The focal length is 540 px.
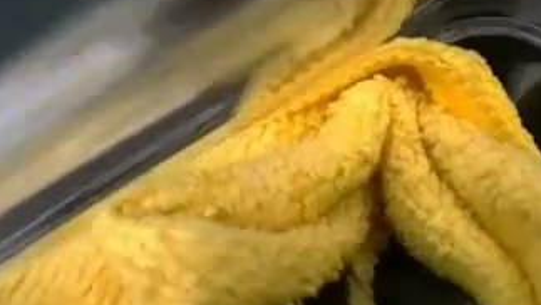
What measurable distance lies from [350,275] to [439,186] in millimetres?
22

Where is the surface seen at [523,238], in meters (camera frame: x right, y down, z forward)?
(0.041, 0.014, 0.084)

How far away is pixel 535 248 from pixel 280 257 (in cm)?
4.0

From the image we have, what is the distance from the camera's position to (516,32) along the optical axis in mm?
115

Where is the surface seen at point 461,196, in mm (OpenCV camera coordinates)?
(33, 8, 92)

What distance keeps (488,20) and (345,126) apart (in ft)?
0.15

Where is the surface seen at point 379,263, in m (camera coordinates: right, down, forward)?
(0.018, 0.018, 0.089)

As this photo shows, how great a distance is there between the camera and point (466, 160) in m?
0.09

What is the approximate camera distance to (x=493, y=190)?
0.290 ft

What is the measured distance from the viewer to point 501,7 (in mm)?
116

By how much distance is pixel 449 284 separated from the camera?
0.08 meters

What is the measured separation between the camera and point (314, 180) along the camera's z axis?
0.09 m

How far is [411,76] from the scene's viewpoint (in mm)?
105

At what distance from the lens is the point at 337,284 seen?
8.3 centimetres

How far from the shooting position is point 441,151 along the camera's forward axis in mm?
95
